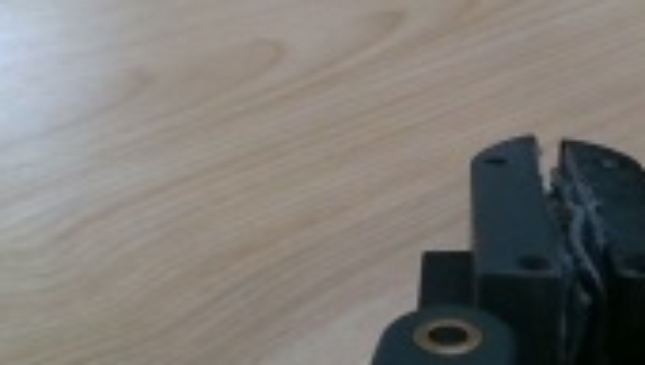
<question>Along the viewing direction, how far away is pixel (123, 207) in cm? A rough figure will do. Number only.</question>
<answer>20</answer>
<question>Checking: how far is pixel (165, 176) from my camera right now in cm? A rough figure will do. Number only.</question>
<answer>21</answer>
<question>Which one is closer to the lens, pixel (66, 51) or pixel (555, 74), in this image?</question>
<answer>pixel (66, 51)</answer>
